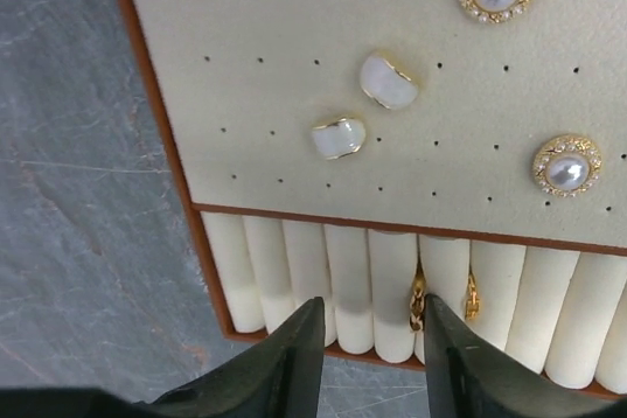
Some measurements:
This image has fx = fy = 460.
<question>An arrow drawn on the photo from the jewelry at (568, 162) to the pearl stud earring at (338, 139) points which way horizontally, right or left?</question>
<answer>left</answer>
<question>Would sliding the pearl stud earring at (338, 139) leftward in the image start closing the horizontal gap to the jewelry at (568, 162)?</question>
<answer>no</answer>
